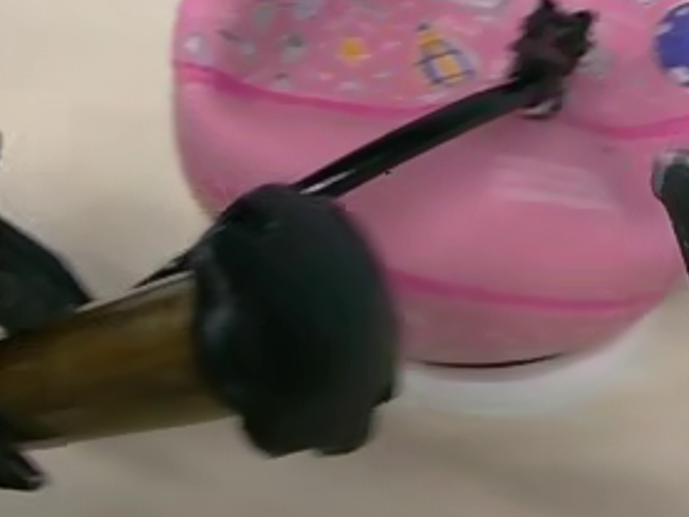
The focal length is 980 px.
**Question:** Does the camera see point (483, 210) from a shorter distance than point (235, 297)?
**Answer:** No

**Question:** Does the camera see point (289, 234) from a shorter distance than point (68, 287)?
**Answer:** Yes

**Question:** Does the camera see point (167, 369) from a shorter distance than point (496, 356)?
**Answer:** Yes

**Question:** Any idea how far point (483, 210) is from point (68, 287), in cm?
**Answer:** 10.8 cm

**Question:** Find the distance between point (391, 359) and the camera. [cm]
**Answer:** 15.2 cm

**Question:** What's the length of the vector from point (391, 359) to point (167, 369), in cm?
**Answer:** 3.5 cm

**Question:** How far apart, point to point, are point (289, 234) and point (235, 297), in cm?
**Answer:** 1.2 cm

